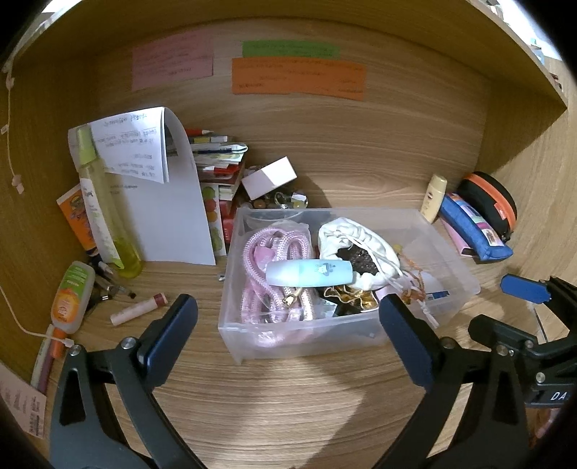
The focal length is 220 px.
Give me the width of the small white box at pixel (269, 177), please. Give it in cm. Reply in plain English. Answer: The small white box at pixel (269, 177) is approximately 3.4 cm in width.
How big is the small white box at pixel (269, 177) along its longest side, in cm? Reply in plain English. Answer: Tip to tip, the small white box at pixel (269, 177) measures about 7.3 cm.
